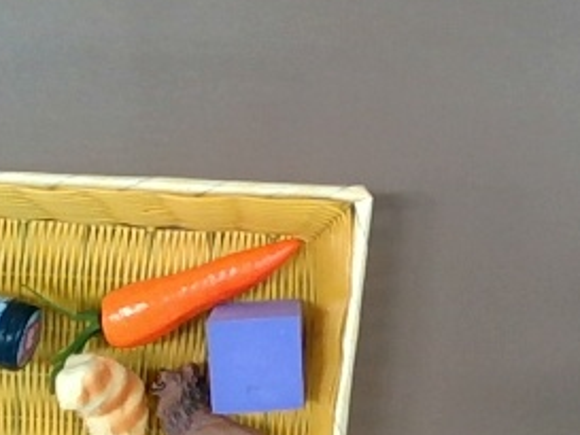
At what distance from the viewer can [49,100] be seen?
0.582 m

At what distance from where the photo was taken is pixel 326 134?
0.570 meters

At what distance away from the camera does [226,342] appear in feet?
1.725

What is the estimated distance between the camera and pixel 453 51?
0.558 m

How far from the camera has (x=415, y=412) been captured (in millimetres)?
584

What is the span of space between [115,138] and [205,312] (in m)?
0.135

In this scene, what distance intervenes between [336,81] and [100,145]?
0.168m

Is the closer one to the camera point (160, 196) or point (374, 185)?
point (160, 196)

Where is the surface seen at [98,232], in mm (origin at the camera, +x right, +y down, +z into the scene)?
(-132, 11, 583)

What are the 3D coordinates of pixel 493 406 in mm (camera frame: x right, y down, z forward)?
(148, 137, 580)

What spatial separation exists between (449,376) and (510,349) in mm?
48

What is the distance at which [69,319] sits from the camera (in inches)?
23.22

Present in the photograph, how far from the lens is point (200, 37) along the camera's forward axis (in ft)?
1.869

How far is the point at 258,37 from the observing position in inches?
22.31

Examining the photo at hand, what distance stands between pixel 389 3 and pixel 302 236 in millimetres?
167

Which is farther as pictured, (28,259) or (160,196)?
(28,259)

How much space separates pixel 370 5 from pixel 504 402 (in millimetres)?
294

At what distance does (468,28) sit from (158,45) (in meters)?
0.209

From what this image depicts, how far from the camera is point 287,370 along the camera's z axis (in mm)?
524

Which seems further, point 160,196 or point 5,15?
point 5,15

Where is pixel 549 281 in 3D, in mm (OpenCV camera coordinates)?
(183, 45, 568)
